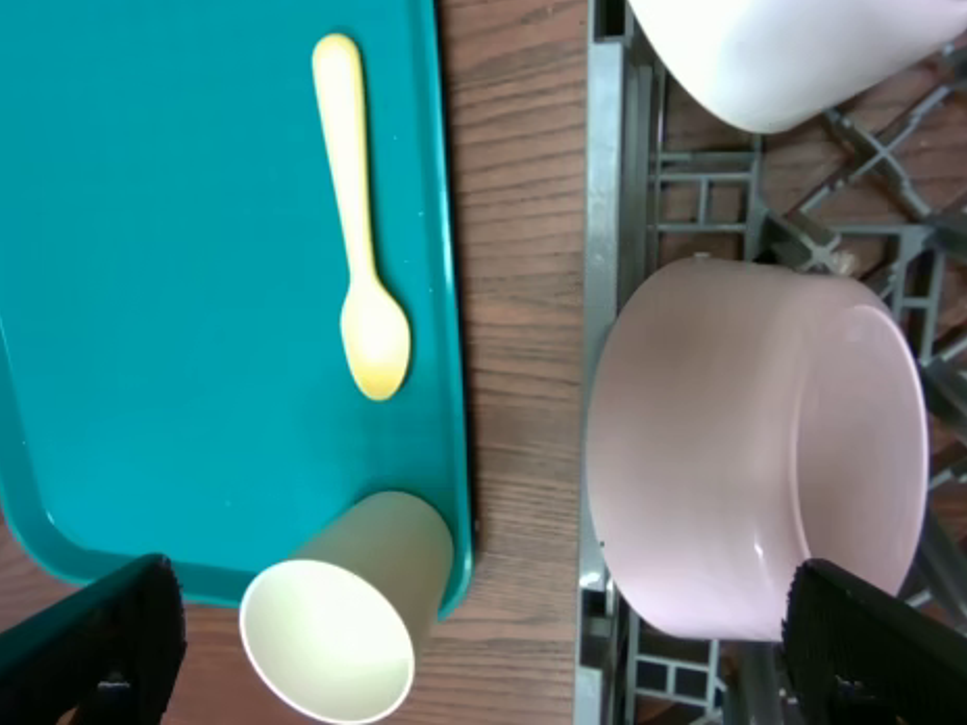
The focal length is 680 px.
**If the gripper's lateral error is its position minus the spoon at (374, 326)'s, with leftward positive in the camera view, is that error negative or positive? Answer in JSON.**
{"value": "negative"}

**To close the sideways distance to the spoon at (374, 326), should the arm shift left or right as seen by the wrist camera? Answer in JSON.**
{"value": "left"}

